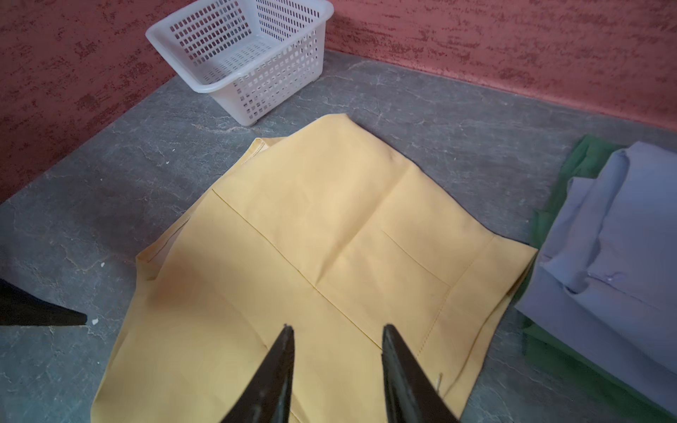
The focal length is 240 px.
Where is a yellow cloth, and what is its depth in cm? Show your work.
Pixel: (325, 241)
Opposite edges: (137, 268), (525, 268)
Apparent span = 525 - 137 = 388 px
Physical span ≈ 46.0 cm
Distance from the camera = focal length * physical span / apparent span = 240 * 46.0 / 388 = 28.5 cm
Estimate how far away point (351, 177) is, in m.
0.320
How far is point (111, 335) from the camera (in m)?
0.297
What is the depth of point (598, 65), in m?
0.311
